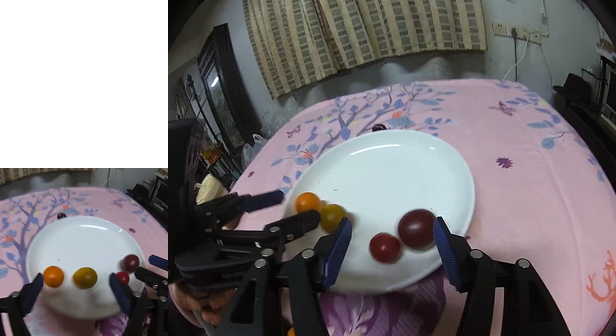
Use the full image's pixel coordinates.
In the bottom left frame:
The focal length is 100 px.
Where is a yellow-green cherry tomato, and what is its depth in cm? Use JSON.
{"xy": [85, 277], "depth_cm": 15.4}
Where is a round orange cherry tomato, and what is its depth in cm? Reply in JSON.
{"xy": [53, 276], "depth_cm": 14.9}
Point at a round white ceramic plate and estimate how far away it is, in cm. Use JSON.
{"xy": [85, 242], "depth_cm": 24.8}
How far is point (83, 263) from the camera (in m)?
0.212
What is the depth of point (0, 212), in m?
0.324
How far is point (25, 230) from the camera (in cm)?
26.8
